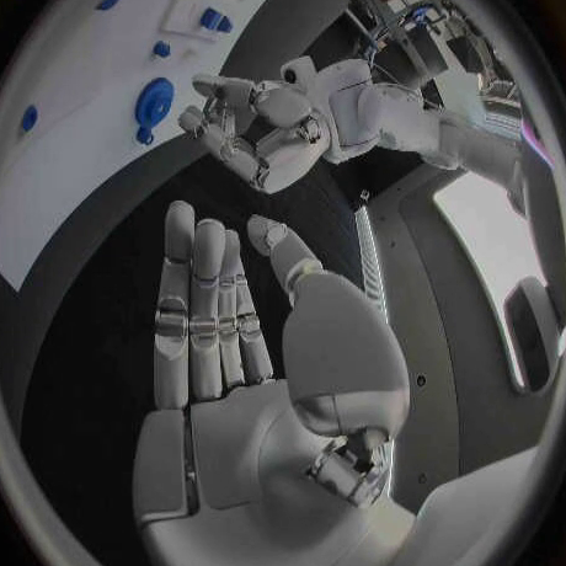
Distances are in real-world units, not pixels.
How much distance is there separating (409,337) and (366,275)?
91.8cm

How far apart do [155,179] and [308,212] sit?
140.2cm

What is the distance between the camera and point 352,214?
8.996ft

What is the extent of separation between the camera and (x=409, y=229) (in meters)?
1.771

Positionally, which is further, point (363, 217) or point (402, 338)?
point (363, 217)

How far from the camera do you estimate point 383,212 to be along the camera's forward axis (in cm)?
231.5

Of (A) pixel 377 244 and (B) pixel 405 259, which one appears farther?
(A) pixel 377 244

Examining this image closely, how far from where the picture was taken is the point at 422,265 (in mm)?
1438

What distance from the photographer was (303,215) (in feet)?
4.710

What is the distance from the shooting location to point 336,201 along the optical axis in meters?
2.285

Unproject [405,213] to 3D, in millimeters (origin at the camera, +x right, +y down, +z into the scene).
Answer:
(1749, -791, 1920)

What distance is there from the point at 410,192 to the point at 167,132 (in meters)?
2.948

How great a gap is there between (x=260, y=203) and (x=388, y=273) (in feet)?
5.362

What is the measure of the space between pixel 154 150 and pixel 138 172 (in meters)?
0.043

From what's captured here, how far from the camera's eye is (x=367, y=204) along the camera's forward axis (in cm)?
280.5

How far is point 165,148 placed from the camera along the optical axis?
0.233m

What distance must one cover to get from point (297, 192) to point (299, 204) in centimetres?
12.8

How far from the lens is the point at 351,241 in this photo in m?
2.192

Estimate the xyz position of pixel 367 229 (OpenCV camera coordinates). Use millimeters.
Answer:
(1372, -696, 2450)

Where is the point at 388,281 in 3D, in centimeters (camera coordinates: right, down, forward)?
(124.6, -2.1, 174.0)
